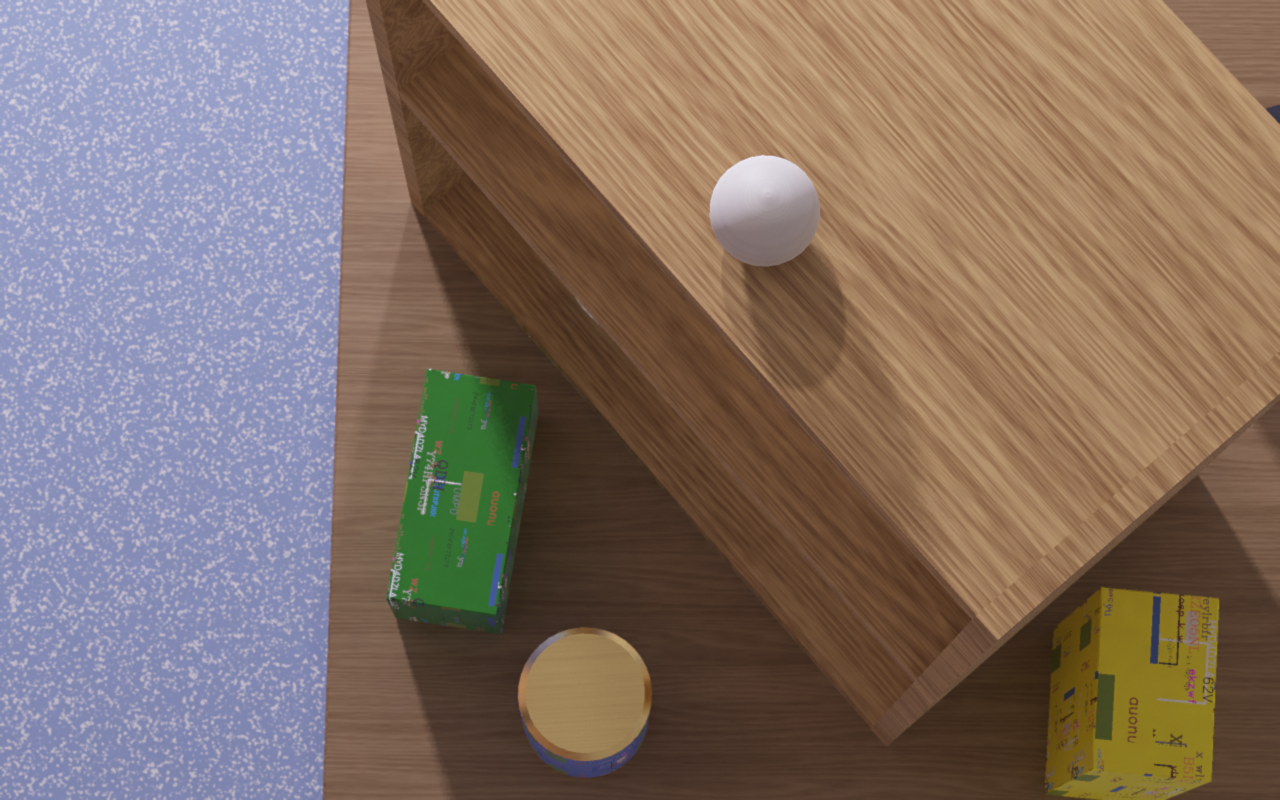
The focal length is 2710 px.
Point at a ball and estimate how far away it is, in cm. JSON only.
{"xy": [764, 211], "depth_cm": 115.0}
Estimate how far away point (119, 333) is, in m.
2.294
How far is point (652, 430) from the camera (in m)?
1.625
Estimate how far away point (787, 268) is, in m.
1.193
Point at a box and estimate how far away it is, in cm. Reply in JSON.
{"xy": [463, 501], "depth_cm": 155.2}
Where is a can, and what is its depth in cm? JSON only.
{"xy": [585, 701], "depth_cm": 149.2}
